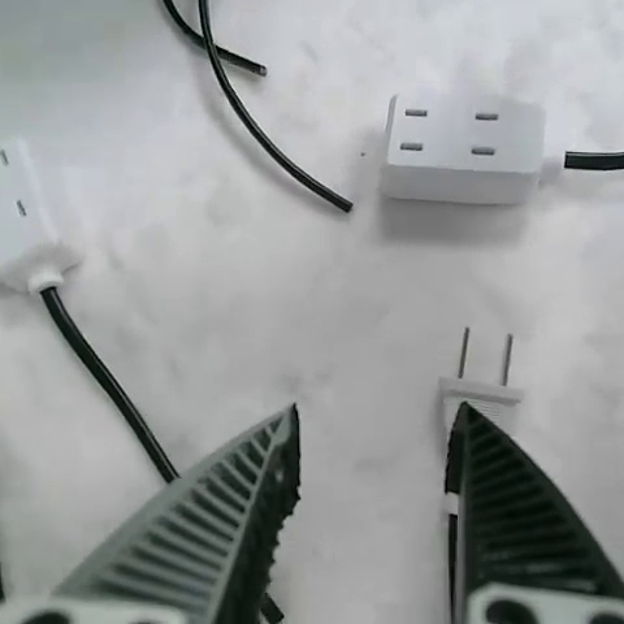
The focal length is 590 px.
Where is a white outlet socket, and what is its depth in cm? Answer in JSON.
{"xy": [463, 148], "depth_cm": 17.9}
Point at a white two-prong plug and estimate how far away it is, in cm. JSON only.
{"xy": [481, 389], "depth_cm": 17.4}
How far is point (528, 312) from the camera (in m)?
0.18
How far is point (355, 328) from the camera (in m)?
0.18
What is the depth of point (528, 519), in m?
0.10
